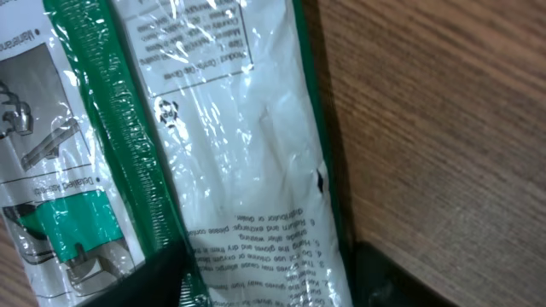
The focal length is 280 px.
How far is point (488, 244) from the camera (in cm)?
8.8
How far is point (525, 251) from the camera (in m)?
0.087
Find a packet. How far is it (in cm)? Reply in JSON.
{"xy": [213, 48], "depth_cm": 7.4}
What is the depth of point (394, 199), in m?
0.091
